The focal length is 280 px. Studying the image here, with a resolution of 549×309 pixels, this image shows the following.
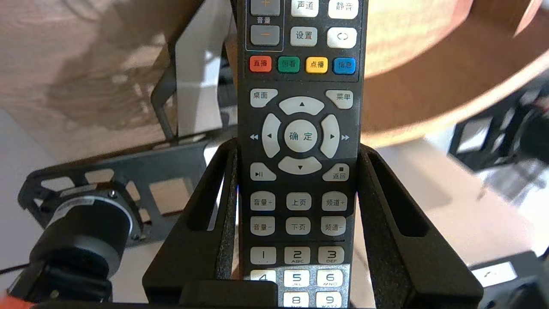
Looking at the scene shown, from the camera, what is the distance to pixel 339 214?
94mm

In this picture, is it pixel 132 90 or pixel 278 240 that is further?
pixel 132 90

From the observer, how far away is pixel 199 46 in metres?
0.514

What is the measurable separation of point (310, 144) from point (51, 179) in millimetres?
397

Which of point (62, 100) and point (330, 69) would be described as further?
point (62, 100)

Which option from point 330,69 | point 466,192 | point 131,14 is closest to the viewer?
point 330,69

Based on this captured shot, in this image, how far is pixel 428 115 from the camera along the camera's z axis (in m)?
0.289

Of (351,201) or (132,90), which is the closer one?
(351,201)

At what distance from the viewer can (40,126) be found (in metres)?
0.801

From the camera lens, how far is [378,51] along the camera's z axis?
1.068 ft

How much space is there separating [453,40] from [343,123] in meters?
0.325

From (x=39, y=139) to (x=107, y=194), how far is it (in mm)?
686

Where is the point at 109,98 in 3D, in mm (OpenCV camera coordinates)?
(-467, -160, 784)

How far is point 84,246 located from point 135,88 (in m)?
0.591

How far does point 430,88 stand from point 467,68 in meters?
0.042

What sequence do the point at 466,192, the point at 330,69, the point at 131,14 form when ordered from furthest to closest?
the point at 131,14
the point at 466,192
the point at 330,69

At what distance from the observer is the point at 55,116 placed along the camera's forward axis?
2.594 feet

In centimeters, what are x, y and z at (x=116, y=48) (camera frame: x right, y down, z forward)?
(-40.1, -26.9, 70.5)

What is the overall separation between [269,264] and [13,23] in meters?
0.861

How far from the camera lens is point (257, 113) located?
9.0 cm

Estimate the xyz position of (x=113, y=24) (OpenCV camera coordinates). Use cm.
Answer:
(-39.0, -31.4, 67.0)

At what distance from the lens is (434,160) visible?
284mm

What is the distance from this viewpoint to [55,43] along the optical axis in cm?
67.2
